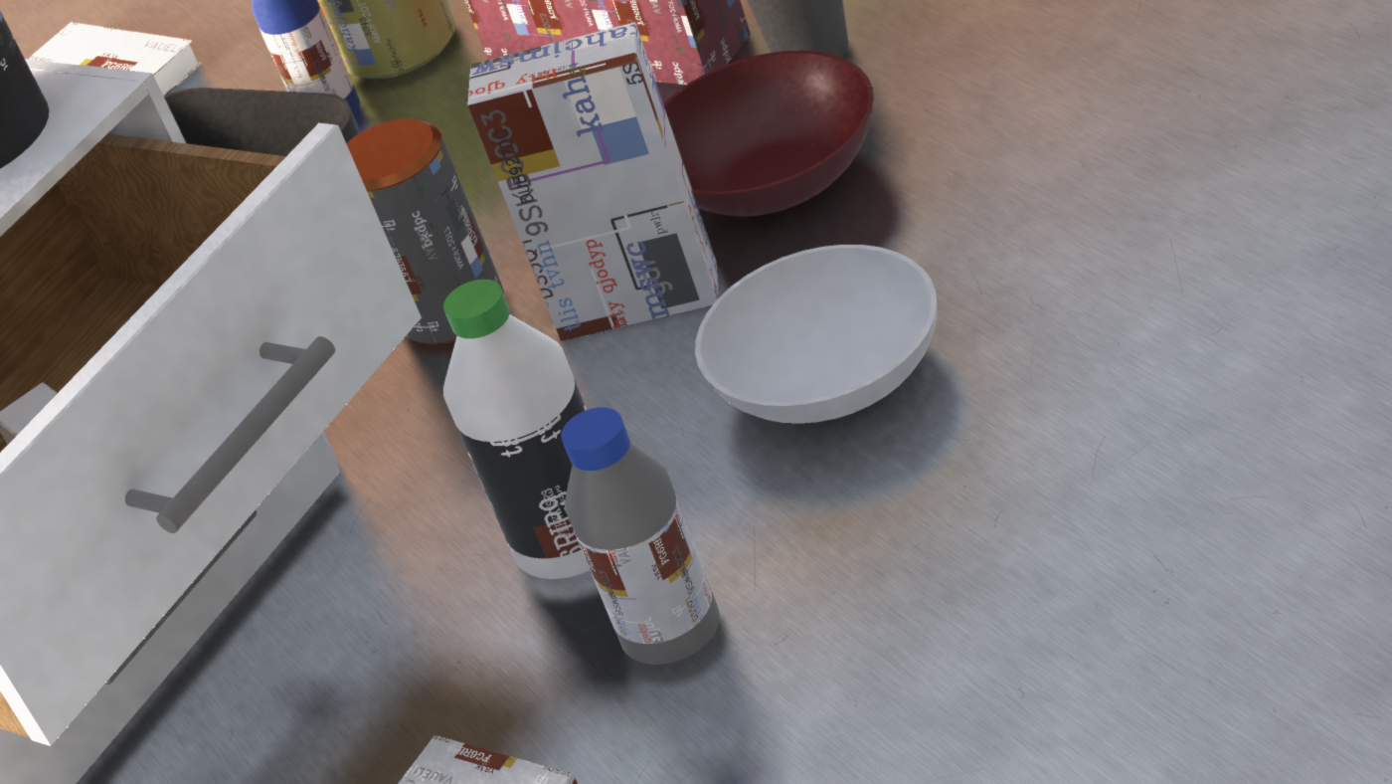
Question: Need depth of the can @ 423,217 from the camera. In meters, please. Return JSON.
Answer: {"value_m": 1.50}

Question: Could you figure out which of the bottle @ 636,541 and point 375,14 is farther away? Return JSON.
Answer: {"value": "point 375,14"}

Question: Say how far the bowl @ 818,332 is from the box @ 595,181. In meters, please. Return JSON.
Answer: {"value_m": 0.15}

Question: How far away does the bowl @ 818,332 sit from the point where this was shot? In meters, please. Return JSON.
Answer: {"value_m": 1.46}

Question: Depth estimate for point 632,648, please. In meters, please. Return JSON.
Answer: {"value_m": 1.30}

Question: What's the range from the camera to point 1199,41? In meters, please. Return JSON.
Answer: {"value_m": 1.58}

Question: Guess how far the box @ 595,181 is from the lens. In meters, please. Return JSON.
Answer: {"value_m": 1.46}

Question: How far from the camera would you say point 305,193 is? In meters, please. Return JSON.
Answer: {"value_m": 1.25}

